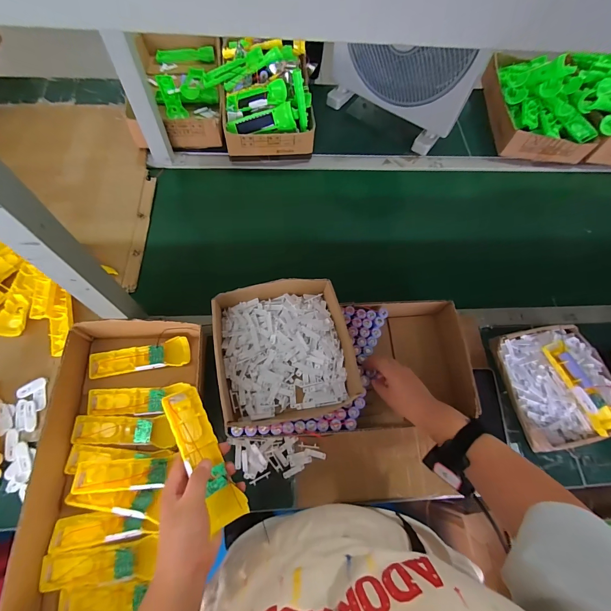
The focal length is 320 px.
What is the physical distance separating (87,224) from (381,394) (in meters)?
0.694

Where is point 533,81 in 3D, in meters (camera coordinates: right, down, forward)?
(0.615, -0.604, 0.876)

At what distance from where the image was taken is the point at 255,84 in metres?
0.770

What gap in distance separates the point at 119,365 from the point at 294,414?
0.322 metres

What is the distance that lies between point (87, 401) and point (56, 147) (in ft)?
2.058

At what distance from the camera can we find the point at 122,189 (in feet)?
2.502

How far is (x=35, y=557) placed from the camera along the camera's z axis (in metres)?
0.443

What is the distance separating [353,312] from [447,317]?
0.177m

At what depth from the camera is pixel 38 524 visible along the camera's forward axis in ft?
1.479

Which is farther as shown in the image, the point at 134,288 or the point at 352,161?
the point at 352,161

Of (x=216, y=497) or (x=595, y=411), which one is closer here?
(x=216, y=497)

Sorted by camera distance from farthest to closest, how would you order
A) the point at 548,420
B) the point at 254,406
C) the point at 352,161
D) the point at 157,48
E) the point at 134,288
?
the point at 157,48 > the point at 352,161 > the point at 134,288 > the point at 548,420 > the point at 254,406

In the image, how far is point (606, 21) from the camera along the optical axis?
0.454m

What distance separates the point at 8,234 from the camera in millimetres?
335

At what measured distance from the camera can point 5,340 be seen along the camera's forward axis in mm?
587

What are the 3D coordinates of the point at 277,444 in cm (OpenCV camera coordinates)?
(-4.8, 23.8, 55.4)

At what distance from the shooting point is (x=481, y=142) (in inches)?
35.78

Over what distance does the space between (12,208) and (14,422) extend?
1.375ft

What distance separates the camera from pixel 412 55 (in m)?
0.747

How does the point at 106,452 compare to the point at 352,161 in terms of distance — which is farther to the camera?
the point at 352,161

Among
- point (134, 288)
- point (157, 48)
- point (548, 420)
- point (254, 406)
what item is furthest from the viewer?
point (157, 48)

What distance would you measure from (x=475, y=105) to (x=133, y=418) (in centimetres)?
115.1

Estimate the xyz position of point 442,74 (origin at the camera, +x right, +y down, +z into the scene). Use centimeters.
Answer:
(31.2, -52.7, 74.2)
